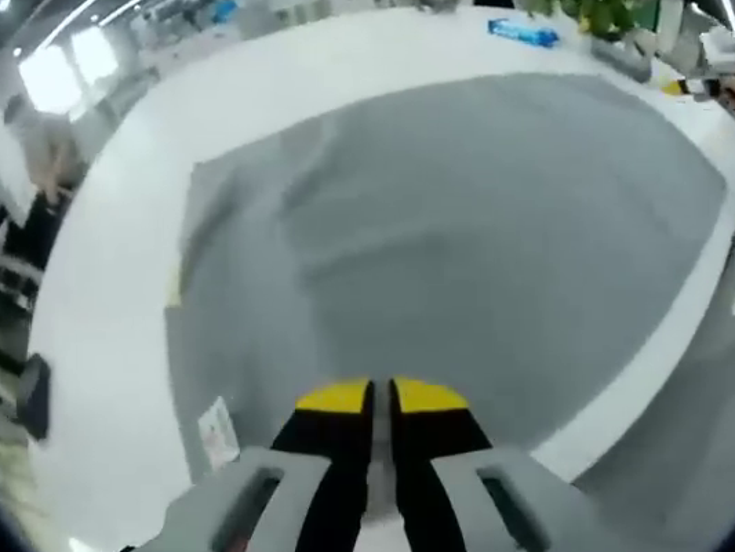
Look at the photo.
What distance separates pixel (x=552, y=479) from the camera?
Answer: about 1.8 in
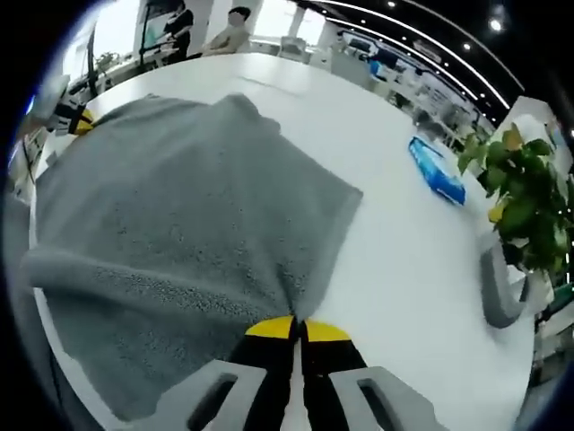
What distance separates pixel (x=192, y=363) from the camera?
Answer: about 2.9 in
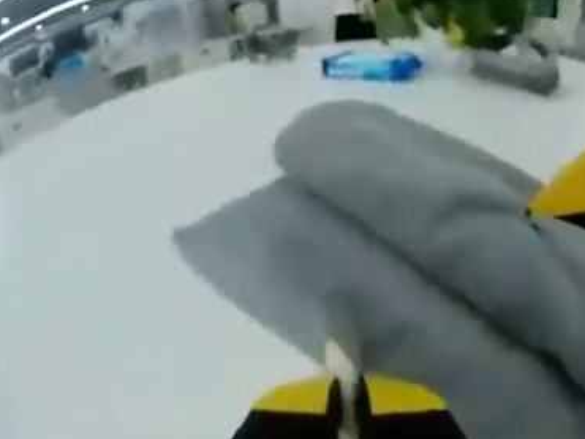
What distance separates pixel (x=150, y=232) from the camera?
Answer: about 8.8 in
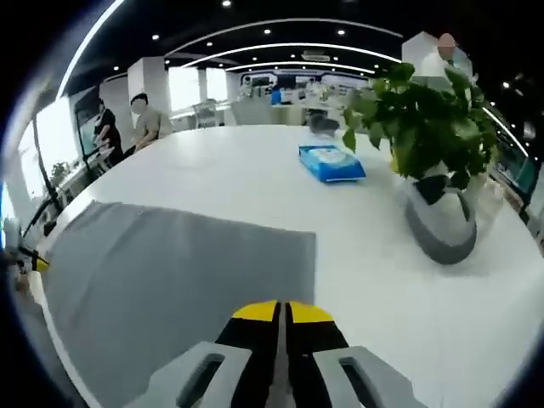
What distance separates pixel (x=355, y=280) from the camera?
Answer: about 5.5 in
